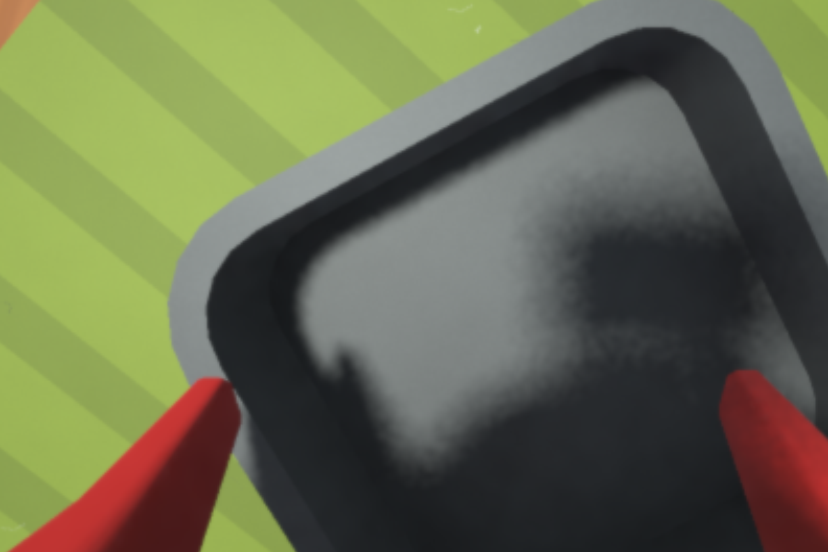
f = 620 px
To be level with the tray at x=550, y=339, the gripper must still advance 1.5 in.
Lining my fingers up with the tray takes a sideways move of 0.6 in to the right.
Measured sideways from the fingers, the position of the surface at x=607, y=243 is 1.1 in to the right.
